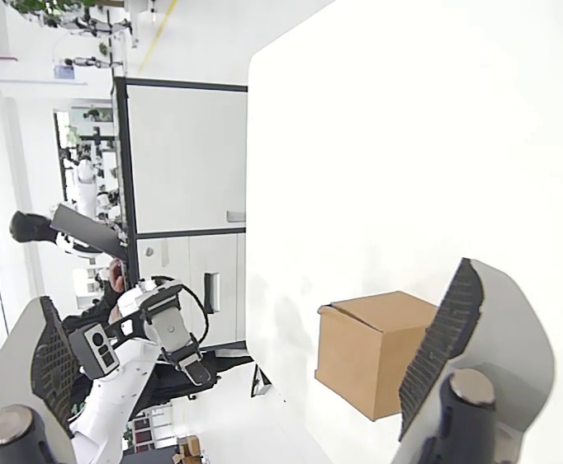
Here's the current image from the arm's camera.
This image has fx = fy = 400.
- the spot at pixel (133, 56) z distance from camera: 5.551 metres
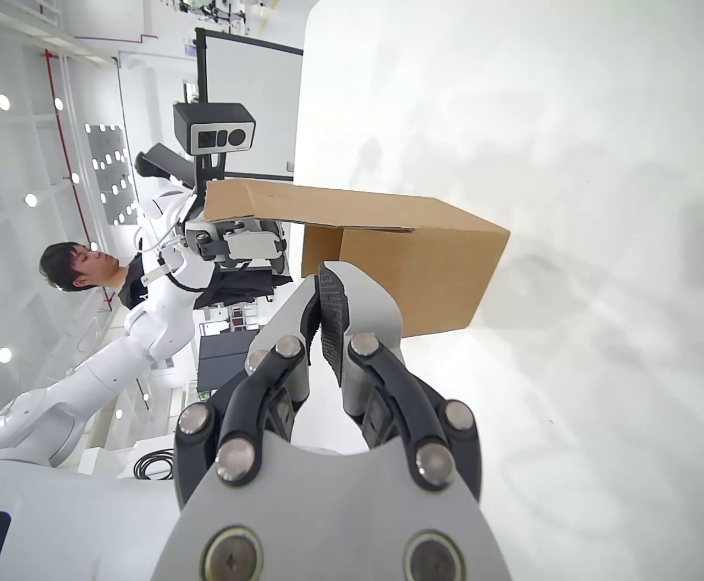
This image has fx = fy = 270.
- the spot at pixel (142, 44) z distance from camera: 4.444 metres
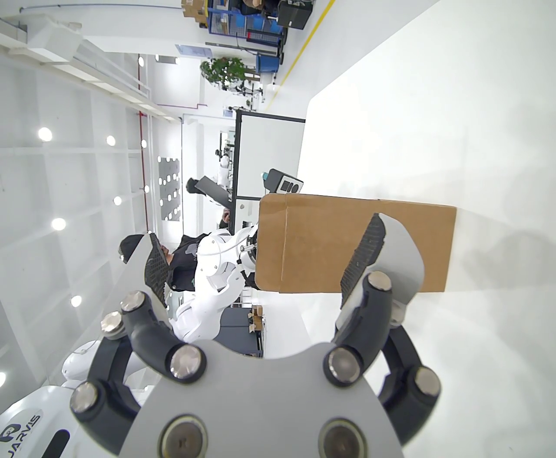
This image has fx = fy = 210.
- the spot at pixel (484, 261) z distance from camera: 0.151 metres
